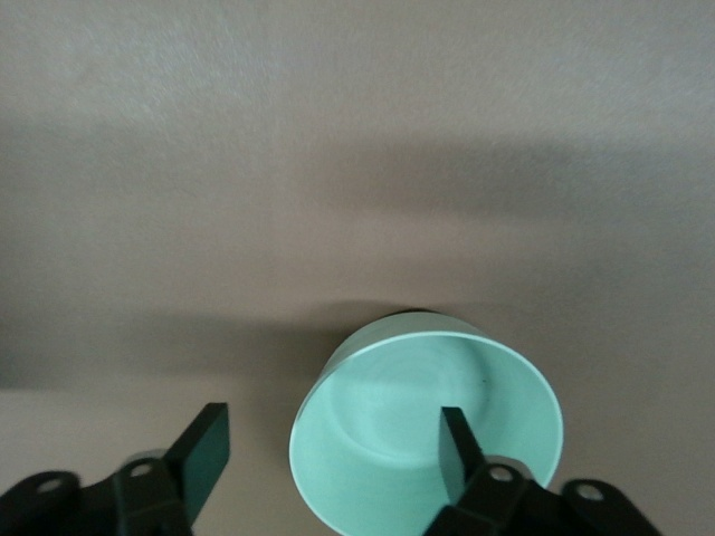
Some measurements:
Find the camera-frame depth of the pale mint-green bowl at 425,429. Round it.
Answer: Around 23cm
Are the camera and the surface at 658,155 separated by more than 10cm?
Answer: Yes
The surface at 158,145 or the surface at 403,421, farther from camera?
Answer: The surface at 403,421
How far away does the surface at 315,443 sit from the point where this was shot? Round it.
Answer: Around 21cm
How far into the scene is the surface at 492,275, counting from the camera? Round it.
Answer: Around 21cm
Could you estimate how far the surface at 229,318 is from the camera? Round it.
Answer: Around 21cm
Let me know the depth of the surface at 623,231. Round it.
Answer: Around 20cm
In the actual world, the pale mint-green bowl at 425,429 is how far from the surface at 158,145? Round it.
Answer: Around 19cm
